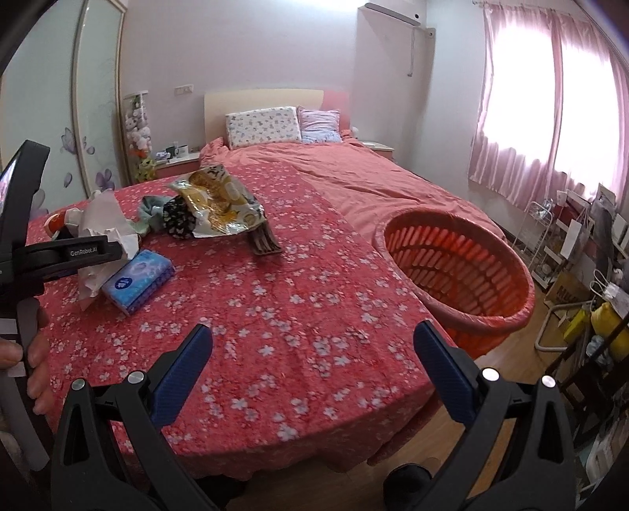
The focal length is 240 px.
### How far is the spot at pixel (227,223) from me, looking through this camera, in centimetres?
26.6

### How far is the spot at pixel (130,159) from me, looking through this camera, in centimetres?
165.8

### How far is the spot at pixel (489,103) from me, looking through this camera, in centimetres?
160.2

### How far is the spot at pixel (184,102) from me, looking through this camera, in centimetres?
167.0

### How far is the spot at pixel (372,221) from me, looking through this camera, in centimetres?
84.6

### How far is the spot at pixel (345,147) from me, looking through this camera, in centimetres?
195.5

